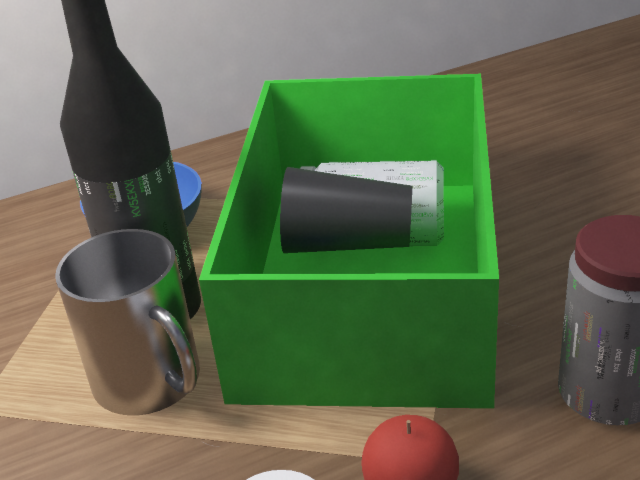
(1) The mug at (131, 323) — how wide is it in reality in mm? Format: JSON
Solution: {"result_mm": 83}
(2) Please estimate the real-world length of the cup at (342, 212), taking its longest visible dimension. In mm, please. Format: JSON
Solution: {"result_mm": 102}
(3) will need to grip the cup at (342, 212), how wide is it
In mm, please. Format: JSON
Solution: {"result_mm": 59}
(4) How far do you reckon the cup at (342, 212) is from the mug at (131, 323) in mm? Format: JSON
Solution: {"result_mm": 189}
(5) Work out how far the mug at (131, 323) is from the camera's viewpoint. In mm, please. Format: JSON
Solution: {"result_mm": 641}
